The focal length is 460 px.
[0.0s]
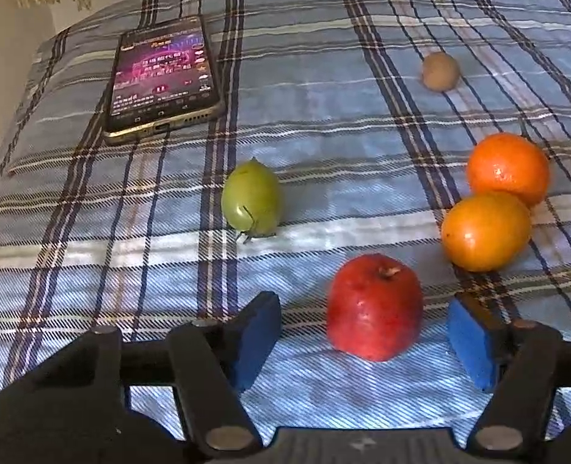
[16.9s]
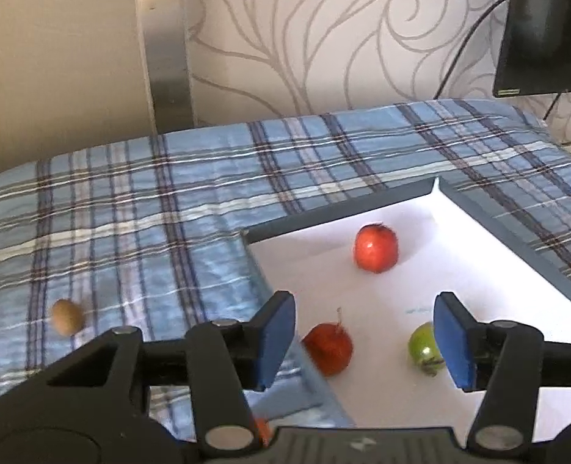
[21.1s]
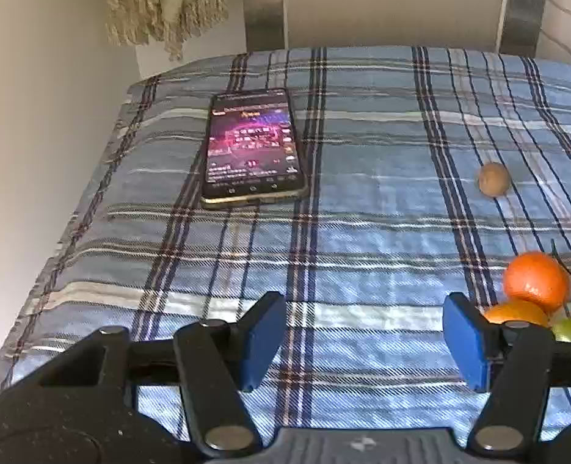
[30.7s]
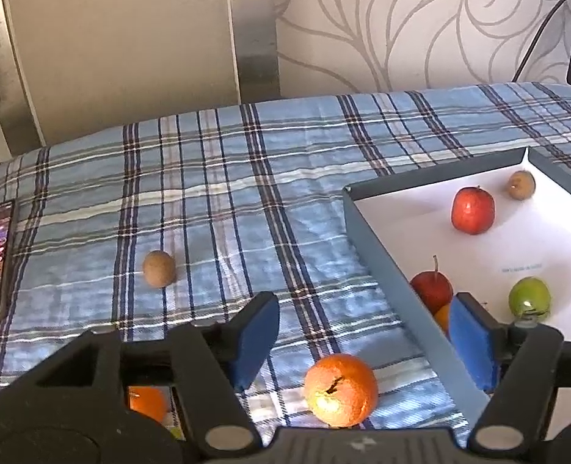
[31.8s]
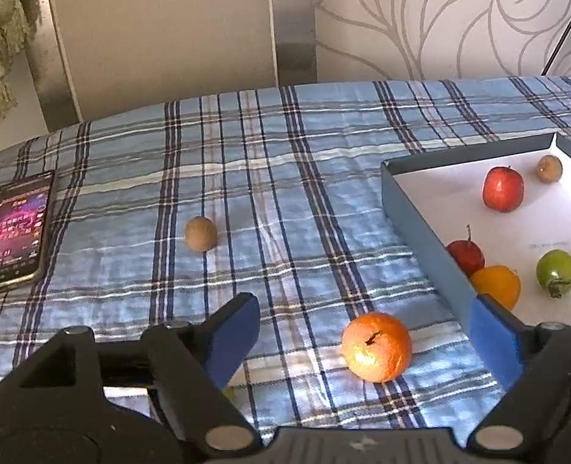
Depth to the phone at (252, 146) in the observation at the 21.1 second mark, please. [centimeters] 35.8 centimetres
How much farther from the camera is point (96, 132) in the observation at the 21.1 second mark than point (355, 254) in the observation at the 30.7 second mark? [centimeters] 20.5 centimetres
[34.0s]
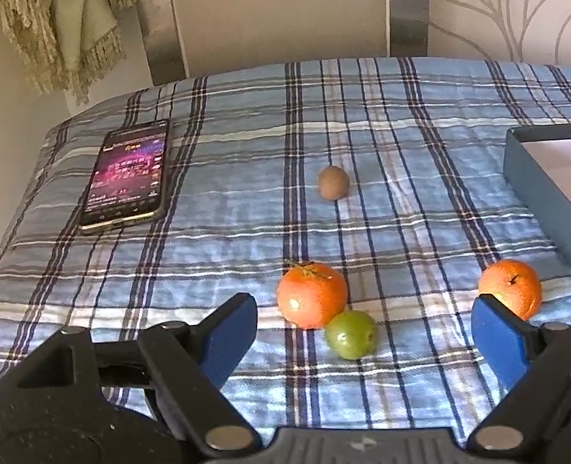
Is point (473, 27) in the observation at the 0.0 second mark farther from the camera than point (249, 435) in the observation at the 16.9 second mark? Yep
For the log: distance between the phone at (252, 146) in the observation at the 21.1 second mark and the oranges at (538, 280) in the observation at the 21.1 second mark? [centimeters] 23.5 centimetres
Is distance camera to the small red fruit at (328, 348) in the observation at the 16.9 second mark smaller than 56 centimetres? Yep
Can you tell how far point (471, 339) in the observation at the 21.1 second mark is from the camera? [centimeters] 10.4 centimetres
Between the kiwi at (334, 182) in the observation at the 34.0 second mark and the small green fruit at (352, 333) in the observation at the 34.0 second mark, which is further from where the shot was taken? The kiwi
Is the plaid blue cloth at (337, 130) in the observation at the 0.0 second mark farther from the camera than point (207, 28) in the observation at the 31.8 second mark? Nope
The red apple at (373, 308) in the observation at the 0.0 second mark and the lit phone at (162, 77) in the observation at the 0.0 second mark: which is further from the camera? The lit phone
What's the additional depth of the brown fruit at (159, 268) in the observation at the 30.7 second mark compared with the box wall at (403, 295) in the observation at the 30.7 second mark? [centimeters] 6.1 centimetres
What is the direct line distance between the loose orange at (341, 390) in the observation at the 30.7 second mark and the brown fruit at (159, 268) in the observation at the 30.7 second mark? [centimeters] 15.6 centimetres
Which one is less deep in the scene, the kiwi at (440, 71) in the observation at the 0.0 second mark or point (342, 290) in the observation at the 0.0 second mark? Point (342, 290) in the observation at the 0.0 second mark
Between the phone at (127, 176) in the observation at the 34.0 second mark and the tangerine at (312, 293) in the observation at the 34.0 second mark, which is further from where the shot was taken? The phone
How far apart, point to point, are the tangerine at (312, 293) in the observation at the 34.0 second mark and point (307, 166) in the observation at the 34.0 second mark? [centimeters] 16.4 centimetres
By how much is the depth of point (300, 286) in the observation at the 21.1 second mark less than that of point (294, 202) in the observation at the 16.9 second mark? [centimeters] 14.7 centimetres
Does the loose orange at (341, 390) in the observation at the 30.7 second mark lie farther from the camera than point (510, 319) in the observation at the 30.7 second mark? Nope
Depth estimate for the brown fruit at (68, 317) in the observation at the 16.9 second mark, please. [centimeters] 29.1 centimetres
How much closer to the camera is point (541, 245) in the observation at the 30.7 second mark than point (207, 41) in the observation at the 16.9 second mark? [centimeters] 25.2 centimetres
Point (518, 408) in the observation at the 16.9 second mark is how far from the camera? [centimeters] 6.5 centimetres
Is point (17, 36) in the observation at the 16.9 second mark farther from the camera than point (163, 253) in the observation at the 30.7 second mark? Yep
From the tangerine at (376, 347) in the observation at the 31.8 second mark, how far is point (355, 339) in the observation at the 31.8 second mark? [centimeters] 1.2 centimetres
